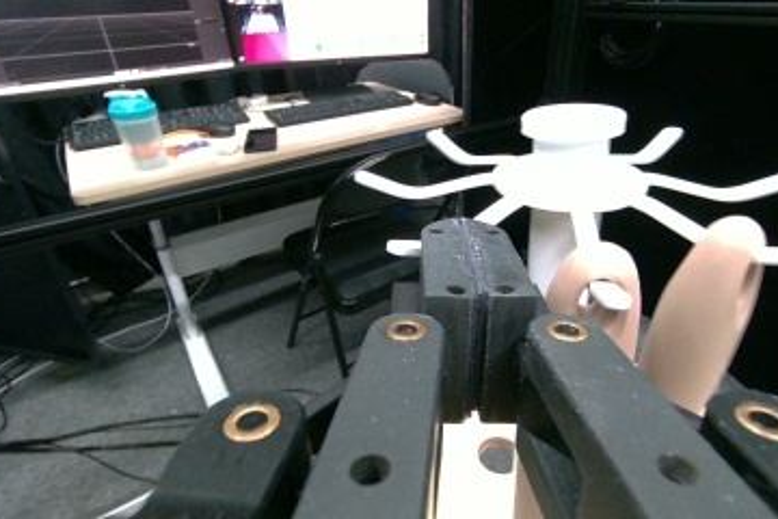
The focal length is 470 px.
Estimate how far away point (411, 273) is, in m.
1.256
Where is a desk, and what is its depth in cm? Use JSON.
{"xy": [238, 135], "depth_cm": 124.2}
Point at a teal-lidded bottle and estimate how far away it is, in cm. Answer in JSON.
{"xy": [139, 128], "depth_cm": 98.9}
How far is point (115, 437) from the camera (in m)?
1.331
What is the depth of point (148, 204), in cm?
86.4
